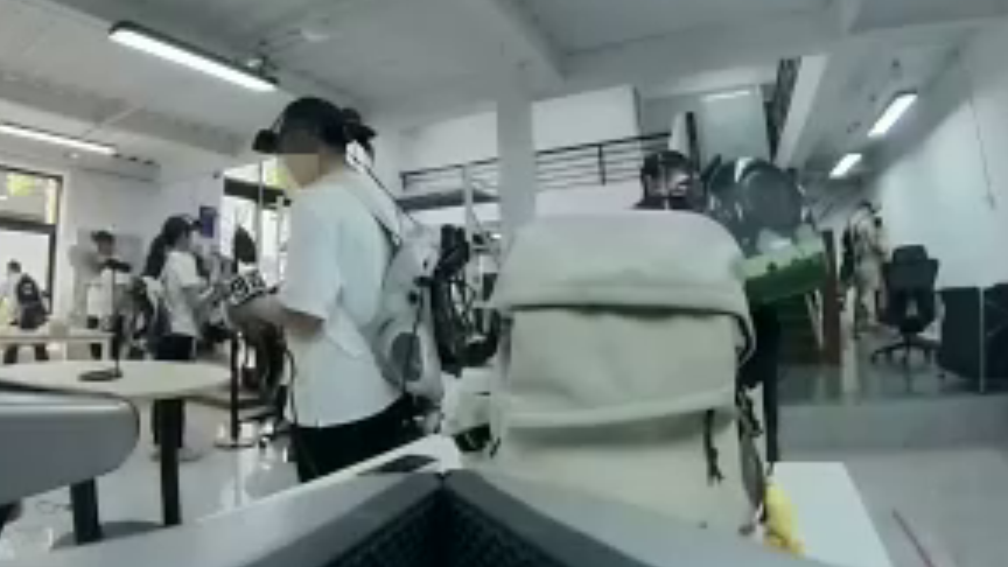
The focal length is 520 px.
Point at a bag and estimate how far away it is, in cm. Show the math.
Location: (621, 313)
Endpoints: (498, 371), (736, 371)
Size in pixels = 736 − 498 = 238 px
True size ≈ 24.9 cm
Distance = focal length × true size ÷ size in pixels = 520 × 24.9 ÷ 238 = 54.4 cm
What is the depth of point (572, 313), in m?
0.549
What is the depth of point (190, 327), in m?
3.254
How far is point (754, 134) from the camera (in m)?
4.498
